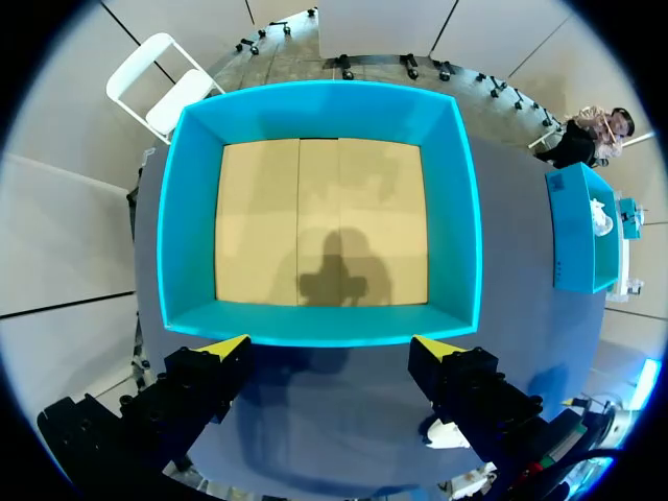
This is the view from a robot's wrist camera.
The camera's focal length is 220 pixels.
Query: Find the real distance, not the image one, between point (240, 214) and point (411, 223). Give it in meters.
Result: 0.280 m
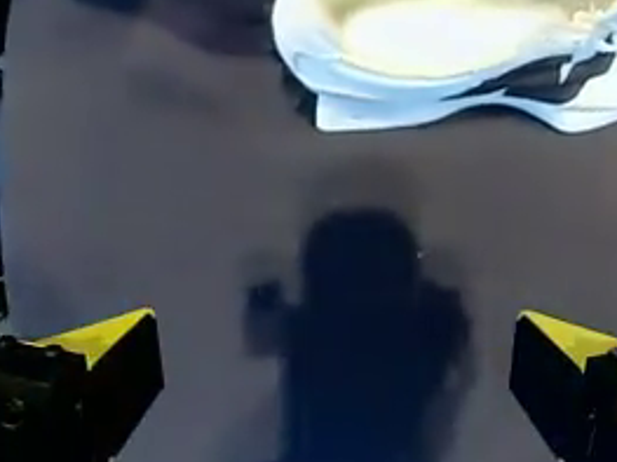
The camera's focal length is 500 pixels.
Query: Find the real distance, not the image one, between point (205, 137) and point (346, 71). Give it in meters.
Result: 0.128 m
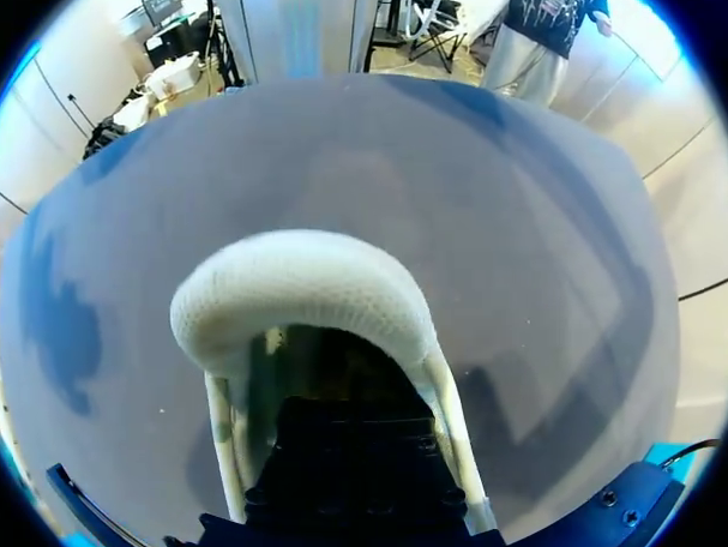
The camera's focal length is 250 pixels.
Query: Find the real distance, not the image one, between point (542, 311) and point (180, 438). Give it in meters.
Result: 0.284 m
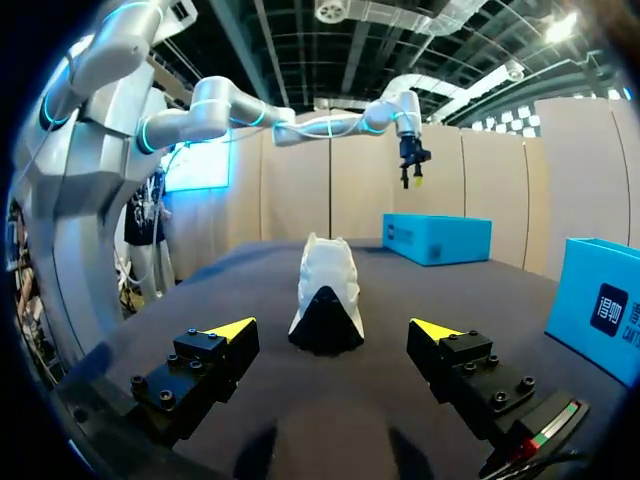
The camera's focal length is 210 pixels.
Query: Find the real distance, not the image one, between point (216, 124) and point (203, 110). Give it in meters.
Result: 0.057 m
